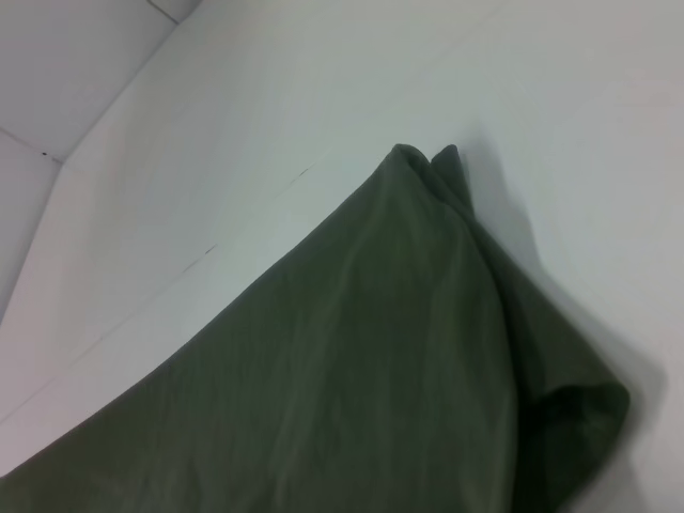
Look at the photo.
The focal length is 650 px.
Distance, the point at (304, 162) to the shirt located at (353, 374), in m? 0.211m
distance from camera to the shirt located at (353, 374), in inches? 12.5in
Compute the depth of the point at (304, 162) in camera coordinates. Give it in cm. 48.1cm
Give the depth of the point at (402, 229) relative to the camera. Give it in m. 0.347m
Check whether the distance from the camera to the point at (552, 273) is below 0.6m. yep
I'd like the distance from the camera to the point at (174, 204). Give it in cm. 65.8cm
